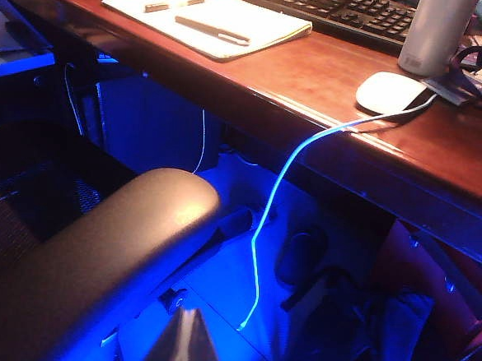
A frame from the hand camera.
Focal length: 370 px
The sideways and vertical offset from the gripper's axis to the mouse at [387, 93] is 19.7 centimetres right and 6.1 centimetres down.
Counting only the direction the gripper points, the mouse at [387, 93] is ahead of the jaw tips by 36.5 centimetres.
